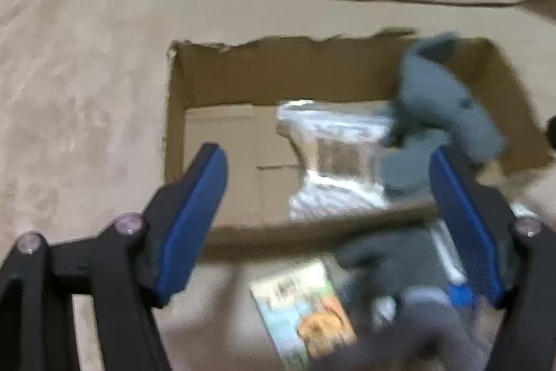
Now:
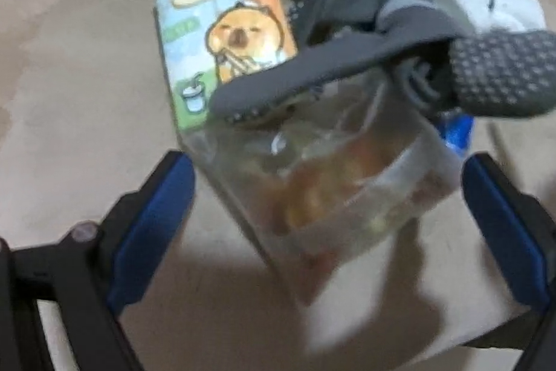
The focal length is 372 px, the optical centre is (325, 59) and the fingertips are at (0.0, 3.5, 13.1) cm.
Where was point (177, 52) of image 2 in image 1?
[278, 337]
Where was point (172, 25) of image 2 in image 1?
[272, 321]
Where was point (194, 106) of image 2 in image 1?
[295, 365]
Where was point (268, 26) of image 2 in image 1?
[333, 321]
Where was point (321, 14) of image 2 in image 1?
[364, 294]
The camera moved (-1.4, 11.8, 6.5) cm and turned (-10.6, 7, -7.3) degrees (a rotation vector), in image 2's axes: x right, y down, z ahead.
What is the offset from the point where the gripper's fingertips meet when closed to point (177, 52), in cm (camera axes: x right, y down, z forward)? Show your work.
In image 1: (278, 337)
Lens distortion: too large to triangulate
Estimated depth ≈ 11.6 cm
Right of the camera ≈ -4.9 cm
Down from the camera ≈ -0.2 cm
Offset = (right, down, depth) - fingertips = (-4.9, -0.2, 11.6) - (0.0, 3.5, 13.1) = (-4.9, -3.7, -1.5) cm
Would closing now pinch that exact spot? no
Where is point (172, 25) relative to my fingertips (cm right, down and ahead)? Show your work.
In image 1: (272, 321)
Lens distortion: too large to triangulate
Estimated depth ≈ 11.9 cm
Right of the camera ≈ -5.2 cm
Down from the camera ≈ -1.1 cm
Offset = (right, down, depth) - fingertips = (-5.2, -1.1, 11.9) - (0.0, 3.5, 13.1) = (-5.2, -4.6, -1.2) cm
Would closing now pinch that exact spot? no
